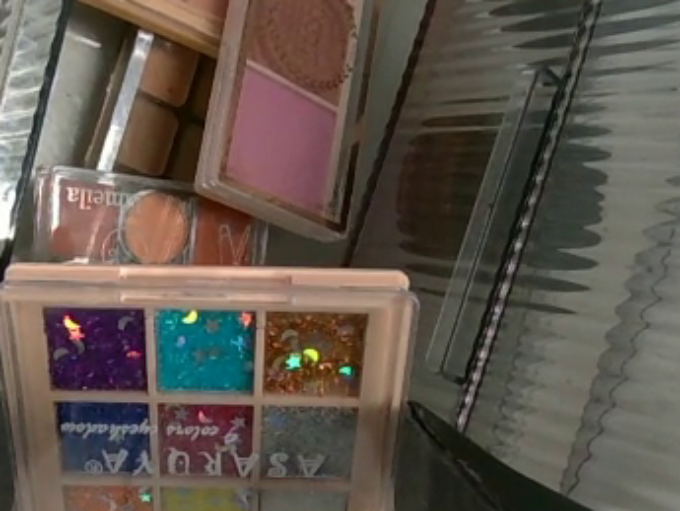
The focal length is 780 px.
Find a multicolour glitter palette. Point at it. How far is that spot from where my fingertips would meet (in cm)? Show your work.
Where the fingertips would meet: pixel (204, 417), depth ≈ 14.9 cm
Multicolour glitter palette: pixel (204, 413), depth ≈ 13.8 cm
Forward = object depth - fingertip depth = 13.8 - 14.9 = -1.1 cm
Right of the fingertips ≈ 0.0 cm
Down from the fingertips ≈ -0.2 cm
Straight-line distance = √(forward² + right² + down²) = √((-1.1)² + 0.0² + (-0.2)²) = 1.1 cm
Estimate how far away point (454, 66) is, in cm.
19.1
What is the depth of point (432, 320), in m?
0.175
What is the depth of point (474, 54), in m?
0.187
